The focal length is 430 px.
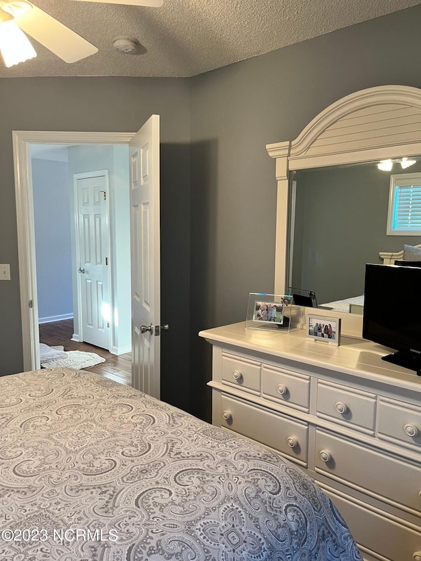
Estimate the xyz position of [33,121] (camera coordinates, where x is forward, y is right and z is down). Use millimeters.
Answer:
(2846, -1174, -1054)

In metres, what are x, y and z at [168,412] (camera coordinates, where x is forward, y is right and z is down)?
(1.47, -0.15, 0.46)

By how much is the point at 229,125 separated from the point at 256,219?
2.04ft

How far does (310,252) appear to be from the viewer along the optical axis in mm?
2238

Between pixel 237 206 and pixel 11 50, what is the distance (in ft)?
4.81

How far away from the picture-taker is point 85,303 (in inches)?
214

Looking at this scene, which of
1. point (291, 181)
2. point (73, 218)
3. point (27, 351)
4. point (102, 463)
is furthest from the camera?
point (73, 218)

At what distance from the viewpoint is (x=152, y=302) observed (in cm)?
241

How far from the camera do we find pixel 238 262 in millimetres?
2656

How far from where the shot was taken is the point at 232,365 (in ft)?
6.70

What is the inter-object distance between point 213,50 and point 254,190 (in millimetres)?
785

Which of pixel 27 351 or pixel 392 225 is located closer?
pixel 392 225

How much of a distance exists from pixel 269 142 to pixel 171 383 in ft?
5.74

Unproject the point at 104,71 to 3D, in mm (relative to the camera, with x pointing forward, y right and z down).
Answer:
(2697, -669, -1318)

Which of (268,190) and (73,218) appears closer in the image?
(268,190)

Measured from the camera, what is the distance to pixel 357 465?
162 cm

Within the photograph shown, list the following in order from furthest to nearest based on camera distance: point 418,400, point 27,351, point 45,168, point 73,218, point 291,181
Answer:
point 45,168, point 73,218, point 27,351, point 291,181, point 418,400

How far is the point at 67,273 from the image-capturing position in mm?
6973

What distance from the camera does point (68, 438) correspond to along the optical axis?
1295 mm

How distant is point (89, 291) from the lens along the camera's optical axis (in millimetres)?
5367

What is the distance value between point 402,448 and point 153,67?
2408 millimetres

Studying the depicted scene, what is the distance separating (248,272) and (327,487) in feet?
4.14

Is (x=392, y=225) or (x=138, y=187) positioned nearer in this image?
(x=392, y=225)
